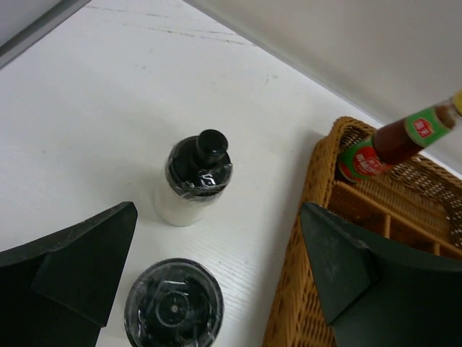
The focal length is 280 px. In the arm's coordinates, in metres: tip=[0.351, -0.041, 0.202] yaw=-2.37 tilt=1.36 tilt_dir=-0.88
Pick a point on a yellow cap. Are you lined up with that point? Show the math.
Yellow cap: at (458, 97)
Where the gripper would land, going straight down: (159, 265)
Offset right in the picture ≈ 0.249 m
Offset up in the picture ≈ 0.146 m
Picture right, in the arm's axes = (cos(yaw), sin(yaw)) = (cos(-2.37), sin(-2.37)) = (-0.717, -0.697)
Picture up, in the arm's axes = (-sin(yaw), cos(yaw)) = (0.697, -0.717)
Move = offset right · picture right + offset up · picture up = 0.249 · (-0.717, -0.697) + 0.146 · (0.697, -0.717) = (-0.077, -0.278) m
Goal = tip + move = (0.351, -0.041) + (-0.077, -0.278) = (0.274, -0.319) m
Length of the move = √((-0.077)² + (-0.278)²) = 0.288 m
Lined up (within 0.02 m)? 0.288 ≥ 0.02, so no
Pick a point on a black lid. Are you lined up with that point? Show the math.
Black lid: at (174, 307)
Where the gripper would land, going straight down: (159, 265)
Offset right in the picture ≈ -0.006 m (measured parallel to the ground, though from here the point appears right of the landing spot)
Offset up in the picture ≈ -0.046 m
Picture right, in the arm's axes = (cos(yaw), sin(yaw)) = (cos(-2.37), sin(-2.37)) = (-0.717, -0.697)
Picture up, in the arm's axes = (-sin(yaw), cos(yaw)) = (0.697, -0.717)
Move = offset right · picture right + offset up · picture up = -0.006 · (-0.717, -0.697) + (-0.046) · (0.697, -0.717) = (-0.028, 0.037) m
Goal = tip + move = (0.351, -0.041) + (-0.028, 0.037) = (0.323, -0.004) m
Length of the move = √((-0.028)² + 0.037²) = 0.046 m
Lined up (within 0.02 m)? 0.046 ≥ 0.02, so no
